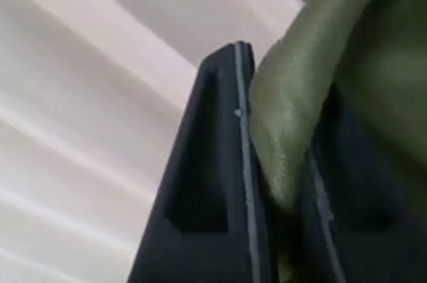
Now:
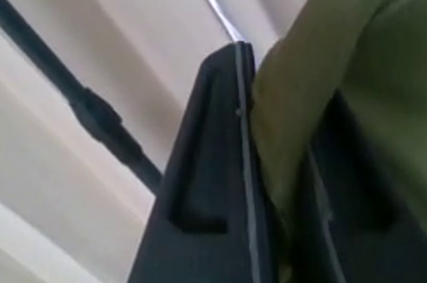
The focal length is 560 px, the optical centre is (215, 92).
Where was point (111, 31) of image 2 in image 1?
out of view
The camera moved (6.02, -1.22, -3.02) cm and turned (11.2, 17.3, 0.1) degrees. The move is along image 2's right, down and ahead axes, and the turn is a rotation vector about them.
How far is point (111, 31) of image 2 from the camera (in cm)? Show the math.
Same point in image 1: out of view, so can't triangulate
Depth ≈ 73.9 cm
